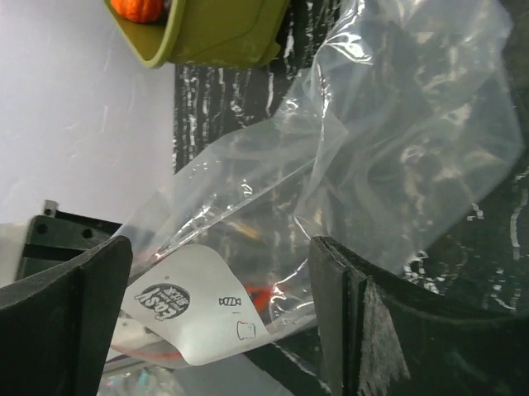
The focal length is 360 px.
1. Relative to my fingertips, how far to the side is the bag seen at (400, 132)?
16.8 centimeters to the right
2. From the fingertips, how far forward (along the gripper axis) is the bag seen at (400, 132)?
18.7 centimeters
